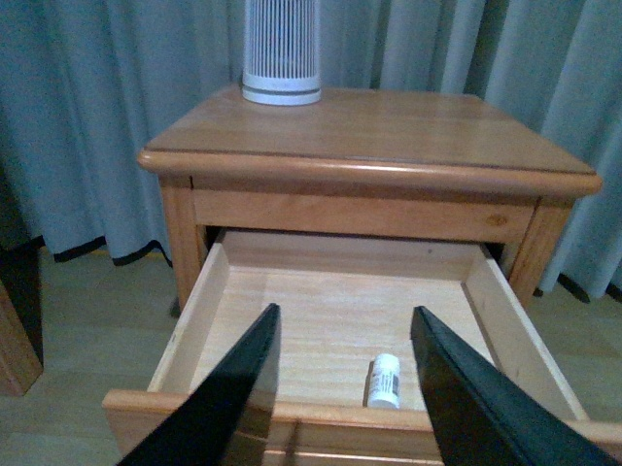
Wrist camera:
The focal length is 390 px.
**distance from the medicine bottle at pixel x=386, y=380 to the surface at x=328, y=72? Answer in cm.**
63.4 centimeters.

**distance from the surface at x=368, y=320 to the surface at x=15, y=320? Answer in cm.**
61.5 centimeters.

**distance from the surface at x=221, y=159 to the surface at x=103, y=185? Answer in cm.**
62.4 centimeters.

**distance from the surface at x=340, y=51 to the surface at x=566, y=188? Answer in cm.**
51.5 centimeters.

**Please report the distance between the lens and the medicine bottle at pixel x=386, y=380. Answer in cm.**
32.0 centimeters.

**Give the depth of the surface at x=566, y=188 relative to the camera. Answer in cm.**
39.5 centimeters.

